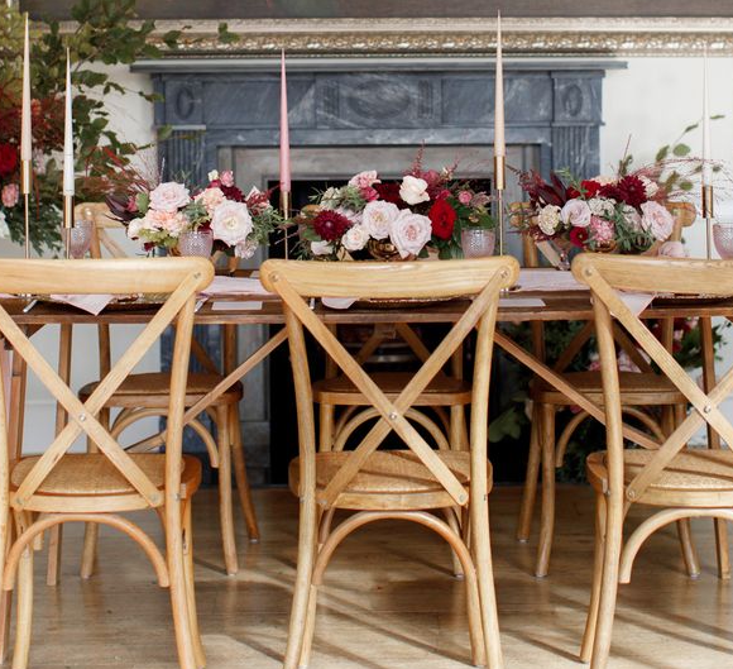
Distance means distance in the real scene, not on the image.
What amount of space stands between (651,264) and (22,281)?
1164 millimetres

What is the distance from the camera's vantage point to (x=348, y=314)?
103 inches

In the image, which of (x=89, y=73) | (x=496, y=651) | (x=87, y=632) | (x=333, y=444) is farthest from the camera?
(x=89, y=73)

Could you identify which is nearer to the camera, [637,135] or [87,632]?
[87,632]

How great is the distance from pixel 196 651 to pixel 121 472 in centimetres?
47

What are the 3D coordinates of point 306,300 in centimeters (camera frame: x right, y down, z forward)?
(-13, -7, 269)

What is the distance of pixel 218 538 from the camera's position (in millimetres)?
3743

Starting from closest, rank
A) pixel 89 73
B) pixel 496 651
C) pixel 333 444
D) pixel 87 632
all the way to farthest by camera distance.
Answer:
pixel 496 651
pixel 87 632
pixel 333 444
pixel 89 73

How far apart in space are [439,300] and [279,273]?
607 mm

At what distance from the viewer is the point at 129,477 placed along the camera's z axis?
244 cm

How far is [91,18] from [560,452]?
211 centimetres

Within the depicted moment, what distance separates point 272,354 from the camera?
4.97m

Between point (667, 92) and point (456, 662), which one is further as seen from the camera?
point (667, 92)

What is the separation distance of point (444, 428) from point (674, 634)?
163 cm

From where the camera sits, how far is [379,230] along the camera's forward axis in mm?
2946

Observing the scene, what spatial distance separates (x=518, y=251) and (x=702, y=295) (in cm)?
213

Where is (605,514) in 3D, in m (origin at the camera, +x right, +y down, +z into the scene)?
(0.51, 0.38, 2.64)

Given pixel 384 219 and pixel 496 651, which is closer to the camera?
pixel 496 651

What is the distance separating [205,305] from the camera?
2768 millimetres

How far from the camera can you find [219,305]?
9.16 ft

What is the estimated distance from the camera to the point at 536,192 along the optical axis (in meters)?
3.25

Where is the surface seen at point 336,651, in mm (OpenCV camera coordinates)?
(-66, 709, 2800)

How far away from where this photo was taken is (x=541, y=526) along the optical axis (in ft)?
11.0
